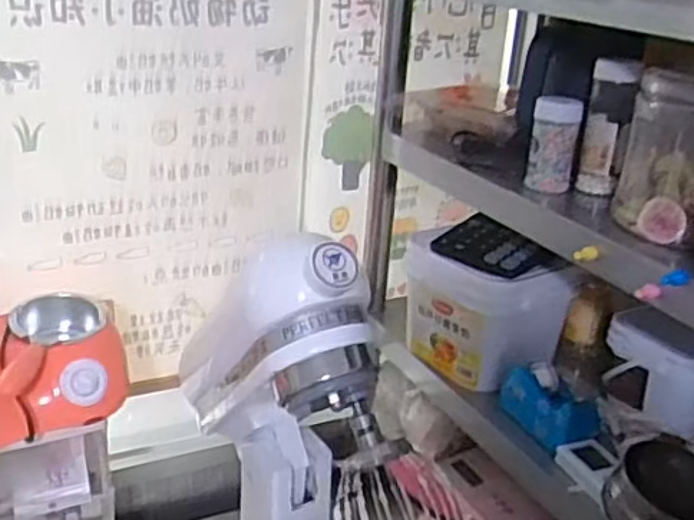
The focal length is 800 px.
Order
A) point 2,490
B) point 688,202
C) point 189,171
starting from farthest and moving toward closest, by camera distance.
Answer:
point 189,171
point 2,490
point 688,202

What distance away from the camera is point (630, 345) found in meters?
0.851

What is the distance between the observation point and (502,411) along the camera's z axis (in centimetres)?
87.6

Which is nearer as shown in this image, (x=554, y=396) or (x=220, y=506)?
(x=554, y=396)

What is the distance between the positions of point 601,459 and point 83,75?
2.207 feet

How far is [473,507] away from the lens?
999mm

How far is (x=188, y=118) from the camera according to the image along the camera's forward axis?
3.119 ft

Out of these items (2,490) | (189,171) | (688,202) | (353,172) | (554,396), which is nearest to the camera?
(688,202)

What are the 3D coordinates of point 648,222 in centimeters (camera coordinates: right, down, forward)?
(25.1, -3.1, 67.8)

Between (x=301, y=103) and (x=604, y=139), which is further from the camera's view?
(x=301, y=103)

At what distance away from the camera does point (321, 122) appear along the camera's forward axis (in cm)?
103.9

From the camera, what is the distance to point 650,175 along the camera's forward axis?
2.290ft

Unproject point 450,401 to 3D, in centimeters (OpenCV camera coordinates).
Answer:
(11.8, 16.2, 92.2)

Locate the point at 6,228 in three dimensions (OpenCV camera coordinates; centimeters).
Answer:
(-39.0, -3.6, 90.3)

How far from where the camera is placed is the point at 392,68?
3.202ft

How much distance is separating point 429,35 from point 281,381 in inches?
21.69

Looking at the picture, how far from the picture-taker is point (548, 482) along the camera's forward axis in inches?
31.35

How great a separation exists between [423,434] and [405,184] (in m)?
0.346

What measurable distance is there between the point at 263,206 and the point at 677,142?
0.528 metres

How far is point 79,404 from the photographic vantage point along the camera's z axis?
0.796 meters

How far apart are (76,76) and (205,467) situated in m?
0.569

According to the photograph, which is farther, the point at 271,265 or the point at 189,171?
the point at 189,171

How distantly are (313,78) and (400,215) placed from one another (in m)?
0.247
